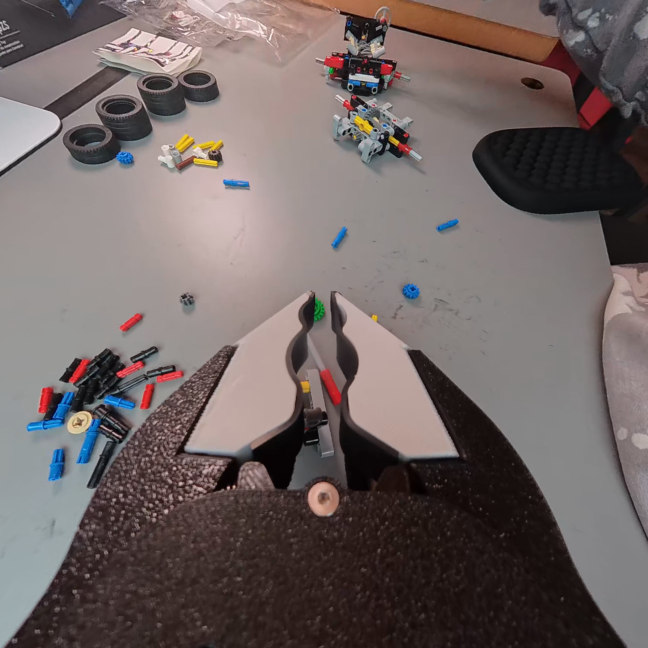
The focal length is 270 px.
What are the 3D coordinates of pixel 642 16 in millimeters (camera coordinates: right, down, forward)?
(311, -300, 265)

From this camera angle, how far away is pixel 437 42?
46.6cm

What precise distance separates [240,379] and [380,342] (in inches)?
1.95

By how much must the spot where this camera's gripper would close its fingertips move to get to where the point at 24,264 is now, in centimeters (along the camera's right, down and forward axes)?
(-23.1, -3.2, 5.7)

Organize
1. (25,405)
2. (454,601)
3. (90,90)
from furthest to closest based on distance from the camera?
(90,90), (25,405), (454,601)

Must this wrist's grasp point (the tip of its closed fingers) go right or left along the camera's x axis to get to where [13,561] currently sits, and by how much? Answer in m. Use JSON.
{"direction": "left", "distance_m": 0.155}

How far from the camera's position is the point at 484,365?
0.21m

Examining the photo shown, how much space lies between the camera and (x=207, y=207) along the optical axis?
25.4 cm

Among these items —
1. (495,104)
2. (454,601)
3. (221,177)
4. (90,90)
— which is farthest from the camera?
(495,104)

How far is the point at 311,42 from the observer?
422mm

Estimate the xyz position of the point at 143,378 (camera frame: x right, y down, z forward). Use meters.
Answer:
(-0.117, 0.035, 0.177)

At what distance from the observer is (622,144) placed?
1.373 ft

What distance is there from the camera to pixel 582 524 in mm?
166

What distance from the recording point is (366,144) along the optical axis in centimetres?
28.7

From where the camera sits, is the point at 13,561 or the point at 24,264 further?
the point at 24,264

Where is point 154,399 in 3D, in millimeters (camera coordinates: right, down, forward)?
(-110, 49, 176)

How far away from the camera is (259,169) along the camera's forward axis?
0.930 feet

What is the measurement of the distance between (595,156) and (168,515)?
492mm

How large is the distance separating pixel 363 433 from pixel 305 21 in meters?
0.62

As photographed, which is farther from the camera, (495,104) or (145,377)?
(495,104)

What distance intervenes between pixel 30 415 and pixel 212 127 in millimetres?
316

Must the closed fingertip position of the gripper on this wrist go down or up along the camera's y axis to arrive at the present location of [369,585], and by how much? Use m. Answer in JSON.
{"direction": "down", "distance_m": 0.054}

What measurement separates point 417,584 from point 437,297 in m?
0.22

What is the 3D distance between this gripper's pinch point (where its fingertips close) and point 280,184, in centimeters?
18.3

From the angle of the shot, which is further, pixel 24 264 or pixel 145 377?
pixel 24 264

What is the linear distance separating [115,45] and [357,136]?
1.118 ft

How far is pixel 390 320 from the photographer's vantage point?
0.22 m
